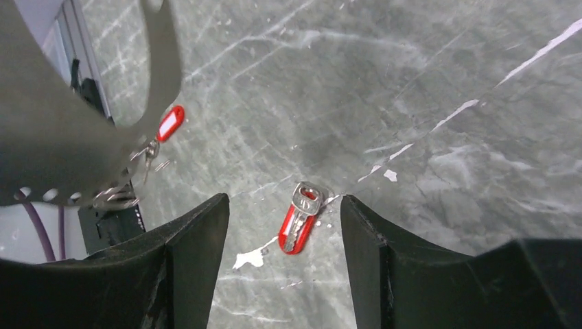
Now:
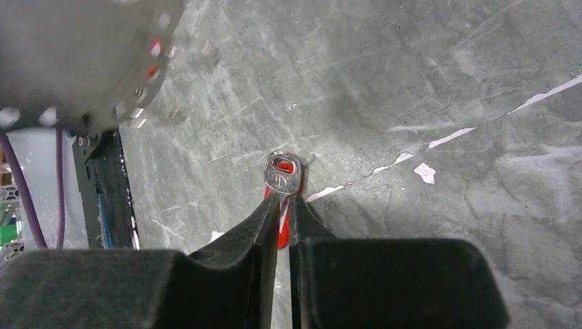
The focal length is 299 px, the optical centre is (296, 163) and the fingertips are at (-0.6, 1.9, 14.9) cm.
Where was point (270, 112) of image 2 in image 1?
[277, 153]
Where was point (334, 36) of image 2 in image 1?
[319, 98]
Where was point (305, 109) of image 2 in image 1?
[304, 147]
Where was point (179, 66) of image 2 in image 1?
[194, 129]
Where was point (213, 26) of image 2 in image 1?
[222, 98]
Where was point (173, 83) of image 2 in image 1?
[189, 143]
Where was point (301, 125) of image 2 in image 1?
[303, 159]
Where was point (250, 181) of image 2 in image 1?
[267, 206]
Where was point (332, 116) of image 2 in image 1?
[324, 149]
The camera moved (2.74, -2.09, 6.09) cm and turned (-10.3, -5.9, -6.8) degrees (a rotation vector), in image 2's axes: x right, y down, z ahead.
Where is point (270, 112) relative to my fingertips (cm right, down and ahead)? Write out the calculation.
In image 1: (277, 153)
Lens distortion: small
Corrected for the turn = (277, 153) rotated by (10.3, 5.9, 6.8) degrees = (312, 98)
Shift in x = 312 - 270 = 42 px
Pixels from centre = 312 - 296 = 16 px
Depth = (focal length × move right - pixels from centre × move ahead) / shift = (299 × 2.74 - 16 × 6.09) / 42 = (819.26 - 97.44) / 42 = 721.82 / 42 = 17.2 cm
Right of the camera = (x - centre x) × depth / focal length = (270 - 296) × 17.2 / 299 = -1.5 cm
Down from the camera = (y - centre y) × depth / focal length = (112 - 163) × 17.2 / 299 = -2.9 cm
From the fingertips = (right, down, depth) - fingertips = (-1.5, -2.9, 17.2) - (-0.6, 1.9, 14.9) = (-0.9, -4.8, 2.3) cm
Between the fingers? no
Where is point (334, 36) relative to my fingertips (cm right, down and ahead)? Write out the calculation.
In image 1: (319, 98)
Lens distortion: small
Corrected for the turn = (319, 98) rotated by (10.3, 5.9, 6.8) degrees = (364, 43)
Shift in x = 364 - 334 = 30 px
Pixels from centre = 364 - 296 = 68 px
Depth = (focal length × move right - pixels from centre × move ahead) / shift = (299 × 2.74 - 68 × 6.09) / 30 = (819.26 - 414.12) / 30 = 405.14 / 30 = 13.5 cm
Right of the camera = (x - centre x) × depth / focal length = (334 - 296) × 13.5 / 299 = 1.7 cm
Down from the camera = (y - centre y) × depth / focal length = (36 - 163) × 13.5 / 299 = -5.7 cm
From the fingertips = (right, down, depth) - fingertips = (1.7, -5.7, 13.5) - (-0.6, 1.9, 14.9) = (2.3, -7.6, -1.4) cm
Between the fingers? no
